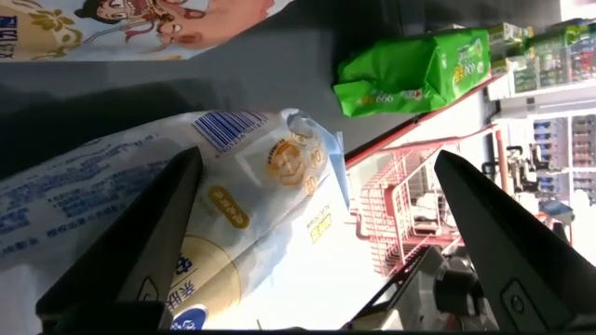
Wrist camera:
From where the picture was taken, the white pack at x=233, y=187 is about 11.6 centimeters away.
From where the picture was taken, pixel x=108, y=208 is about 9.9 centimeters away.
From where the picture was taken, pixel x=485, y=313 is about 56.0 centimeters away.
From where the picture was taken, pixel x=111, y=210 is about 10.0 centimeters away.
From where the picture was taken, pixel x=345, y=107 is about 32.2 centimeters away.
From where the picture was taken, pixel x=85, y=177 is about 10.2 centimeters away.
